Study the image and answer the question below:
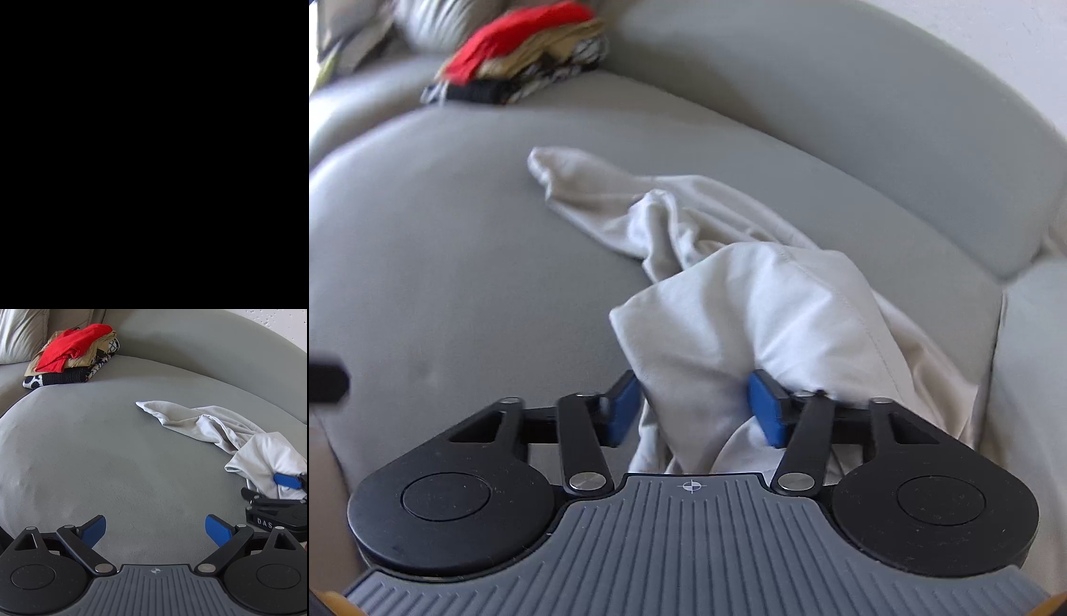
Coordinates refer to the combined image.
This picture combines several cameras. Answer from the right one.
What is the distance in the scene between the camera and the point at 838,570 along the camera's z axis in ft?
0.120

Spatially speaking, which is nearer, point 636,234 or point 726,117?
point 636,234

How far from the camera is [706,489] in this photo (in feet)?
0.186

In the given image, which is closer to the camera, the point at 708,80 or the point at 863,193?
the point at 863,193

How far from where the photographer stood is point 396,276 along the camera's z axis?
0.616 ft

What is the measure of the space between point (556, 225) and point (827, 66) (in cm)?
40.7

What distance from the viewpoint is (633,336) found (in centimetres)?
13.7

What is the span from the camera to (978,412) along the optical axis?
0.669 ft

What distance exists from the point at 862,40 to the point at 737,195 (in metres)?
0.324

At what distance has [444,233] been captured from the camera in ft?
0.732

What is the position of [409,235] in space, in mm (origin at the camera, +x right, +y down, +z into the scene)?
(-238, -58, 216)

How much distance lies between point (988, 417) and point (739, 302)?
246mm

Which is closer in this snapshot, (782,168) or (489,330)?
(489,330)

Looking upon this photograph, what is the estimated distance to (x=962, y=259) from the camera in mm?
319

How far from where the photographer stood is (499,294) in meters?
0.195

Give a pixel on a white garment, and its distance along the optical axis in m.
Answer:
(735, 303), 0.142 m

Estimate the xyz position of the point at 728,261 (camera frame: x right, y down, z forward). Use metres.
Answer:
(0.014, -0.019, 0.151)

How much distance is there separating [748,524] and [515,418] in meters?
0.062
